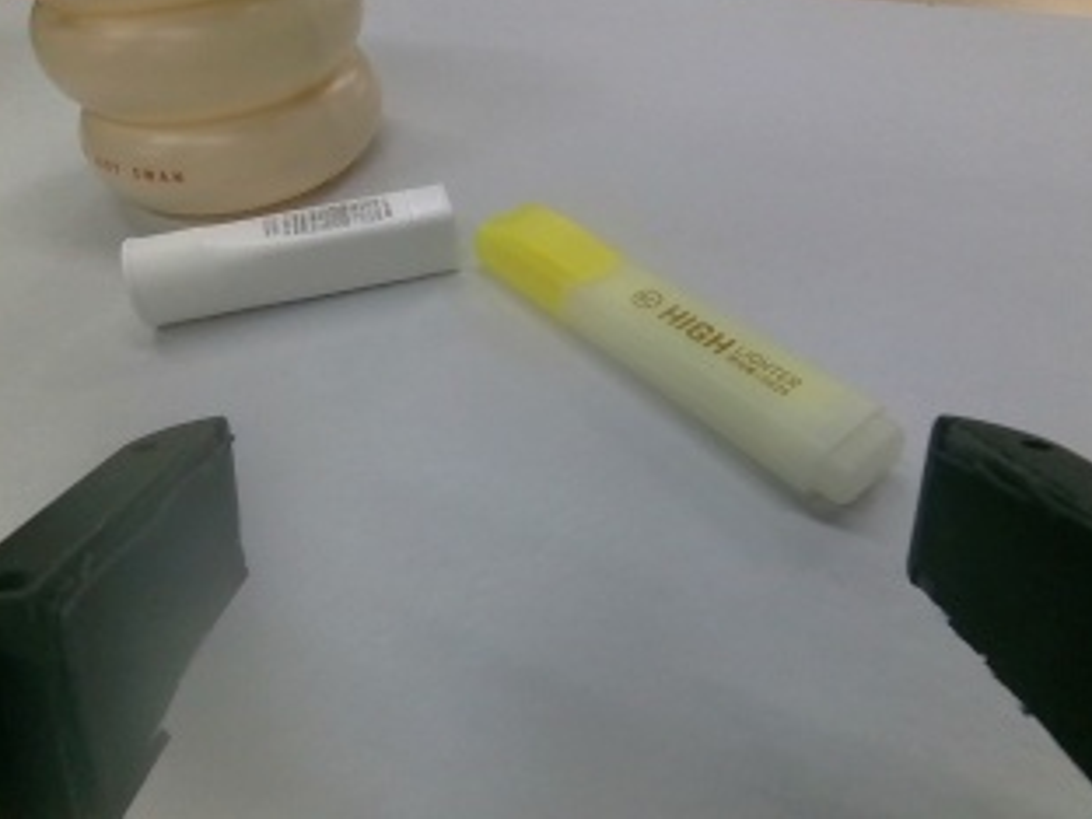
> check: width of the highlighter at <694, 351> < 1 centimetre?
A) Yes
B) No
B
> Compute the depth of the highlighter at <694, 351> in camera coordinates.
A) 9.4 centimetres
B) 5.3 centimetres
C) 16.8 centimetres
C
